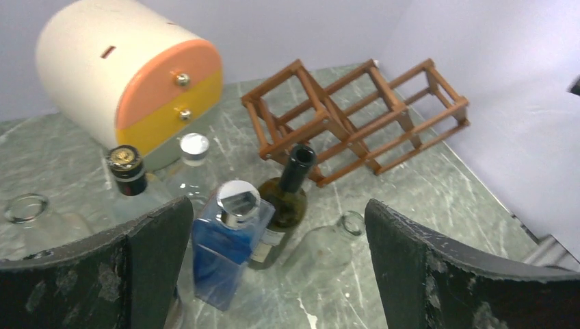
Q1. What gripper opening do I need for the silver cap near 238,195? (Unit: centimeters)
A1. 3.3 centimeters or so.

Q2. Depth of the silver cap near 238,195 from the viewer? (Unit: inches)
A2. I'd say 9.5 inches.

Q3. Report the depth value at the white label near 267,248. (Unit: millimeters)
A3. Approximately 420 millimeters.

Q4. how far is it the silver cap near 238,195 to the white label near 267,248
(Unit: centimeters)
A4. That's roughly 20.2 centimeters.

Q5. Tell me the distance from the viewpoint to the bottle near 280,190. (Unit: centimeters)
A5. Roughly 35.2 centimeters from the viewpoint.

